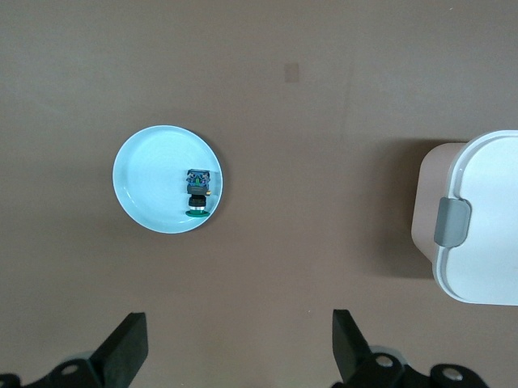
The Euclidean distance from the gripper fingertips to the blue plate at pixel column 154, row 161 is 0.429 m.
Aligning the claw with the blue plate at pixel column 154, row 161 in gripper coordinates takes 0.174 m to the left and 0.091 m up.
